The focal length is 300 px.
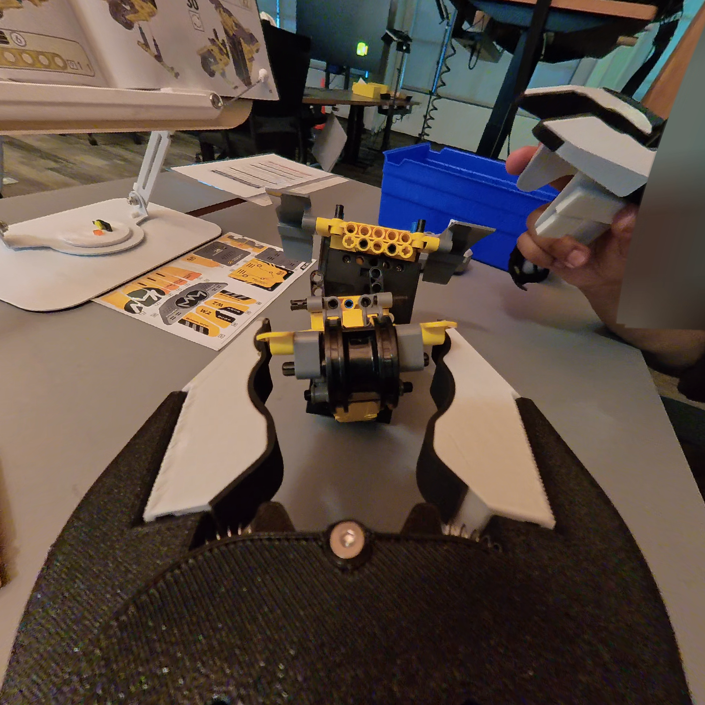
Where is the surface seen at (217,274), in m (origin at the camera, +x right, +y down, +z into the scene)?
(-0.145, -0.084, 0.318)

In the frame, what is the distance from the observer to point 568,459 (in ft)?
0.233

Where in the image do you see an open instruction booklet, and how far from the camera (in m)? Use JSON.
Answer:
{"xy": [133, 38], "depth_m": 0.218}

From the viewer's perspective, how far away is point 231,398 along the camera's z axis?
0.088 m

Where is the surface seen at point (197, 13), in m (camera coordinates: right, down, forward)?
(-0.132, -0.289, 0.252)

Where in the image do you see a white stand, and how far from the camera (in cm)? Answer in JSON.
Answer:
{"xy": [114, 236], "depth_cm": 31.7}

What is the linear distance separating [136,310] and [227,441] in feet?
0.823

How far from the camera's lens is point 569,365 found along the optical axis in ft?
0.990

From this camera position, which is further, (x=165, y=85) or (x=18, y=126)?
(x=165, y=85)

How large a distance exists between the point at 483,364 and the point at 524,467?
1.63 inches

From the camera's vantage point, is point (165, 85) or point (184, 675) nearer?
point (184, 675)

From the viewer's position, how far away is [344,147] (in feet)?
12.262

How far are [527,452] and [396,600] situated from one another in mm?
47

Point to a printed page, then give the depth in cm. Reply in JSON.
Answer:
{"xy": [259, 175], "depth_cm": 58.7}

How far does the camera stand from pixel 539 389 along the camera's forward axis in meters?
0.269

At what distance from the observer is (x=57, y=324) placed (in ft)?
0.768

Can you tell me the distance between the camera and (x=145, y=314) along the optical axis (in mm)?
257

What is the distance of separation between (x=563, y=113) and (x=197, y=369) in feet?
0.920

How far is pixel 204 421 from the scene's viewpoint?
0.263 feet

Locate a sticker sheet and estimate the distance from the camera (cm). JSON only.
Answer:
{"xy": [206, 282], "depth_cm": 30.5}

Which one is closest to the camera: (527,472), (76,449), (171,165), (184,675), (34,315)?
(184,675)

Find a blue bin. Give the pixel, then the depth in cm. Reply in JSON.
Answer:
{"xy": [438, 191], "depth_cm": 41.6}

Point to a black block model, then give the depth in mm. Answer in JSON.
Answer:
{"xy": [370, 263], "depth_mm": 178}
